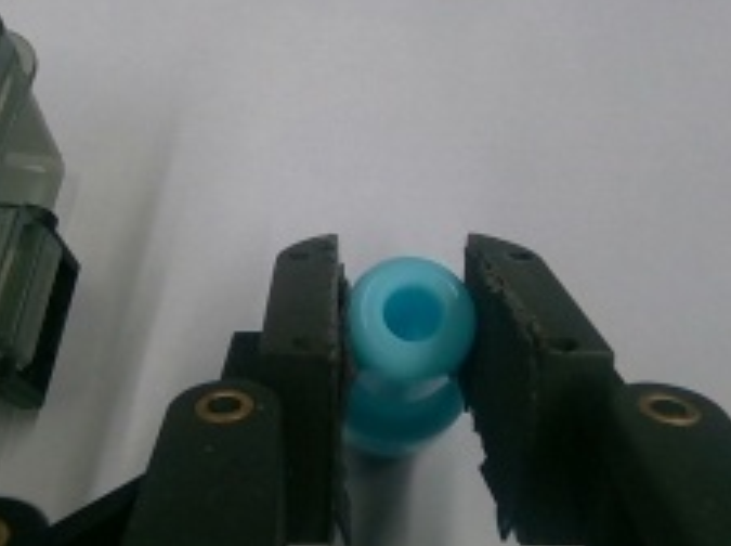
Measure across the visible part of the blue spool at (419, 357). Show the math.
Actual size ≈ 1.3 cm
Endpoints: (354, 356), (464, 359)
Size in the image = √((464 - 354)² + (359 - 356)²) = 110 px
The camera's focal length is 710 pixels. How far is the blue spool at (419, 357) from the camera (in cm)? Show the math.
Depth = focal length · actual size / size in the image = 710 · 1.3 / 110 = 8.4 cm
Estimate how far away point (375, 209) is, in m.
0.144
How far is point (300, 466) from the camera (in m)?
0.072
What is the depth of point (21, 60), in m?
0.109
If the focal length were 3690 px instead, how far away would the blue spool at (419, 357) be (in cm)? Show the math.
Depth = focal length · actual size / size in the image = 3690 · 1.3 / 110 = 43.6 cm
